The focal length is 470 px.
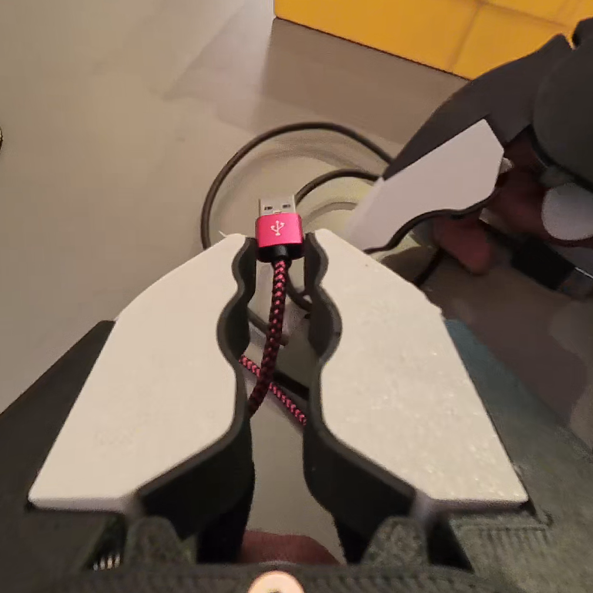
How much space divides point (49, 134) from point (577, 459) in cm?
27.2

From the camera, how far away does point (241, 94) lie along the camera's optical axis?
0.29m

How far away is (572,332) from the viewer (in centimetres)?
22.9

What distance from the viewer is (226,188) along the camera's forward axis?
0.805 ft

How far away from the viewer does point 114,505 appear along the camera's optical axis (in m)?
0.06

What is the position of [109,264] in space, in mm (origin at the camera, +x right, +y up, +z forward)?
(-86, 16, 212)

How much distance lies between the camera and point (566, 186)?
17.4 centimetres

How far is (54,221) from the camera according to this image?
0.720ft

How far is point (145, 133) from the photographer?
0.26 m

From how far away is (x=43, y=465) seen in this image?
0.07m

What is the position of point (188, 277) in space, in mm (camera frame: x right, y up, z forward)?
(-25, 5, 106)

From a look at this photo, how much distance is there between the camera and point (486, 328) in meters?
0.22

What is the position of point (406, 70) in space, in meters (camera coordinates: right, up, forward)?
(0.075, 0.157, 0.322)
